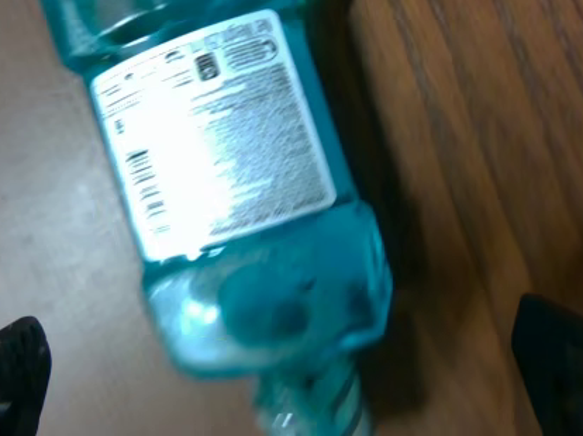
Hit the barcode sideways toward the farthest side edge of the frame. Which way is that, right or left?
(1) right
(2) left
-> (1)
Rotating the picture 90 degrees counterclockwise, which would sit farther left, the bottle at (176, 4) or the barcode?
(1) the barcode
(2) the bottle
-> (2)
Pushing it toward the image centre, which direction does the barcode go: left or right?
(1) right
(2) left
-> (1)
